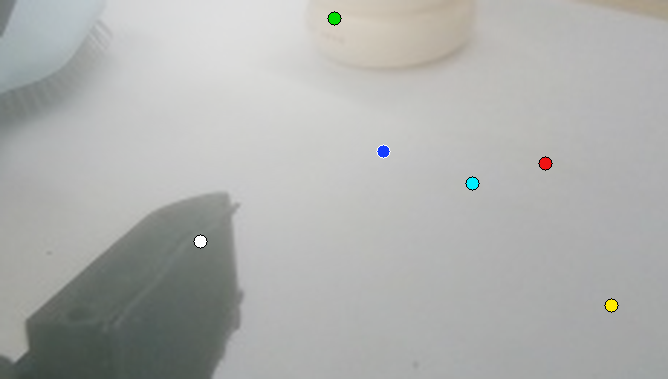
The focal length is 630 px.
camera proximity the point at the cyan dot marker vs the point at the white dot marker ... point at the white dot marker
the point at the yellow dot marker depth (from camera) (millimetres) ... 204
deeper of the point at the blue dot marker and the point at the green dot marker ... point at the green dot marker
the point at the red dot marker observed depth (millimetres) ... 272
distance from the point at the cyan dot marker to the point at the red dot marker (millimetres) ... 36
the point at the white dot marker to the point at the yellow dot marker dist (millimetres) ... 167
